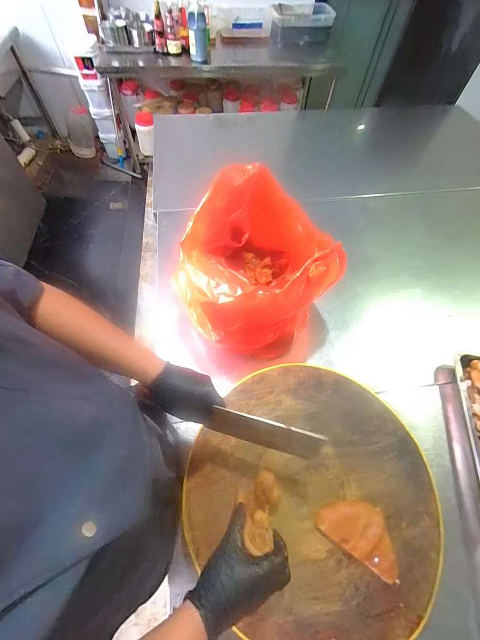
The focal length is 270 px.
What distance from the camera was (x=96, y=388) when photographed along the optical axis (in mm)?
335

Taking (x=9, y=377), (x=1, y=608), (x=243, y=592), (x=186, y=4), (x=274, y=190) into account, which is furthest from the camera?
(x=186, y=4)

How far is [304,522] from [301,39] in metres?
2.388

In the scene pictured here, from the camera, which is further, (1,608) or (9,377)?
(9,377)

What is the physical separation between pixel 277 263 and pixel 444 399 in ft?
1.914

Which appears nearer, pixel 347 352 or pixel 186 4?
pixel 347 352

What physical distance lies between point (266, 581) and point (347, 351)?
1.796 feet

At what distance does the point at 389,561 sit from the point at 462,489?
11.26 inches

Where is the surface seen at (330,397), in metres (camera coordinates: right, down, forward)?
(0.204, 0.175, 0.611)

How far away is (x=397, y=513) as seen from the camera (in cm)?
50.4

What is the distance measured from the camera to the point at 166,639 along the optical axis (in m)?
0.305

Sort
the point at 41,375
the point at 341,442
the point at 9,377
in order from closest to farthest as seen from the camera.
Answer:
the point at 9,377, the point at 41,375, the point at 341,442

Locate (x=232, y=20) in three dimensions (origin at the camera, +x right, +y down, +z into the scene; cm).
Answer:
(-4.6, -182.9, 165.7)

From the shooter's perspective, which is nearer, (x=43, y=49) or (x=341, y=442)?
(x=341, y=442)

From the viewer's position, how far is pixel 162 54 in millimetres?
1642

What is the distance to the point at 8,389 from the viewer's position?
23.1cm

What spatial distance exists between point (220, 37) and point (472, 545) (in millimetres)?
2541

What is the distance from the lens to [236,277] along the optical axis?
1.889 feet

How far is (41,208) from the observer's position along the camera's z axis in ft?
6.683

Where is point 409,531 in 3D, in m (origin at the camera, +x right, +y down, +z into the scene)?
(0.307, 0.383, 0.491)

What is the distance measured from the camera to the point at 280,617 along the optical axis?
431mm

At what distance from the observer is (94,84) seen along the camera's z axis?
6.176ft

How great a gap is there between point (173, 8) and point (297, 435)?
7.944ft
